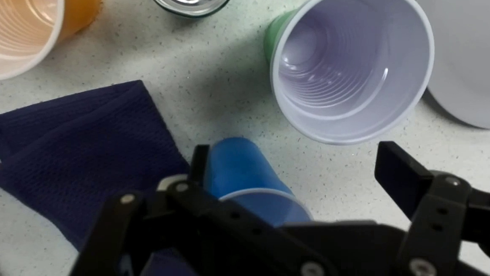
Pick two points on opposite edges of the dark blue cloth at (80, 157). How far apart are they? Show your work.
Real size: about 16.0 cm
Edge pixels: (12, 195), (159, 114)
Size in the image = sqrt((159 - 12)^2 + (195 - 114)^2) = 168 px
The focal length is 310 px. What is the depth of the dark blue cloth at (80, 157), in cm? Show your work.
Depth = focal length * real size / size in the image = 310 * 16.0 / 168 = 29.5 cm
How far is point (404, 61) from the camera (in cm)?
19.2
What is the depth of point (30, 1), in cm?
24.4
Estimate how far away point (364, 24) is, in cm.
20.8
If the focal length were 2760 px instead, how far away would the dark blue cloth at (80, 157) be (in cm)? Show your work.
Depth = focal length * real size / size in the image = 2760 * 16.0 / 168 = 262.9 cm
